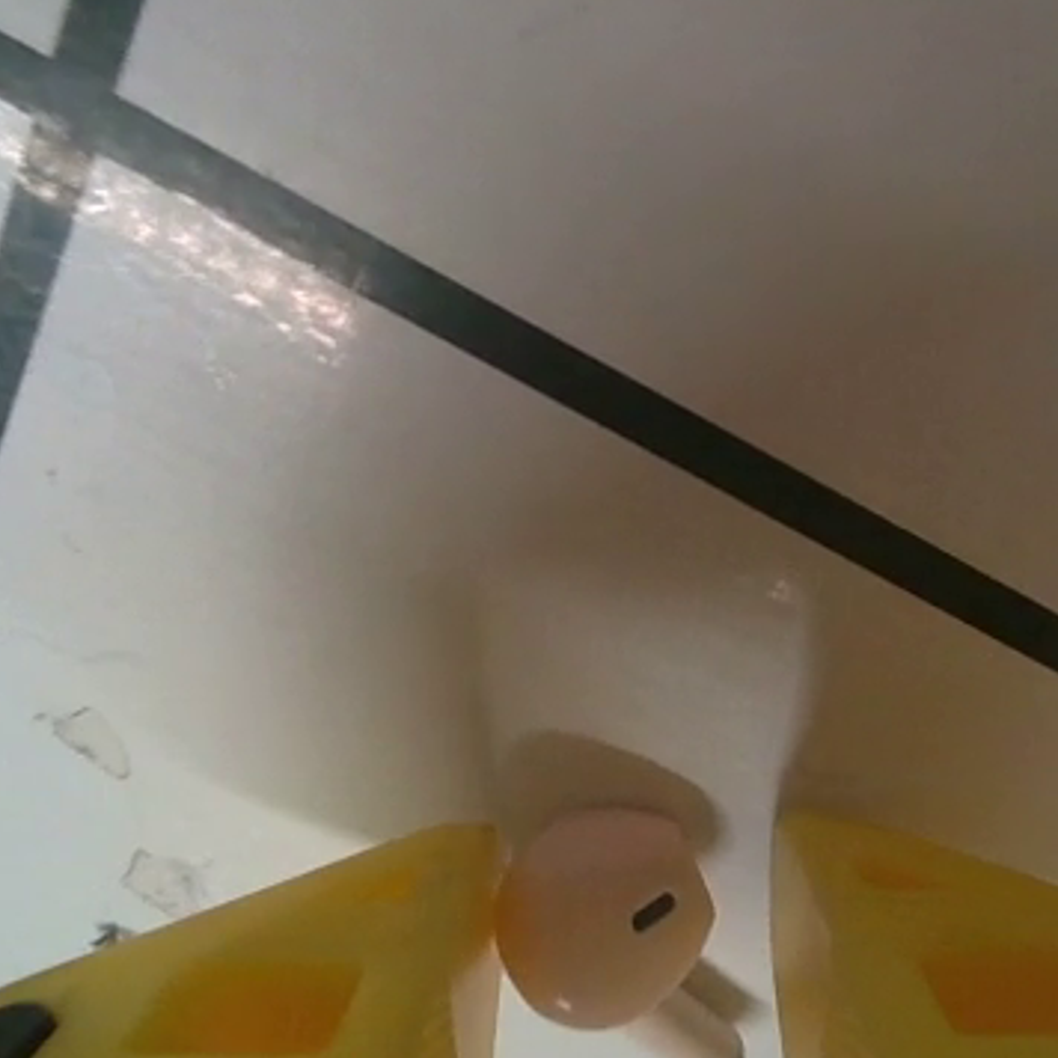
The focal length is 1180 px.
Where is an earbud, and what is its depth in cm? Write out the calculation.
Location: (601, 910)
Edge pixels: (513, 979), (705, 938)
Apparent span = sqrt((705 - 513)^2 + (979 - 938)^2) = 196 px
Real span ≈ 1.5 cm
Depth = focal length * real span / apparent span = 1180 * 1.5 / 196 = 9.0 cm
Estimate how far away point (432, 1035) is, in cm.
6.6
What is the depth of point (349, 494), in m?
0.08
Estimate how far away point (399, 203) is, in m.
0.07
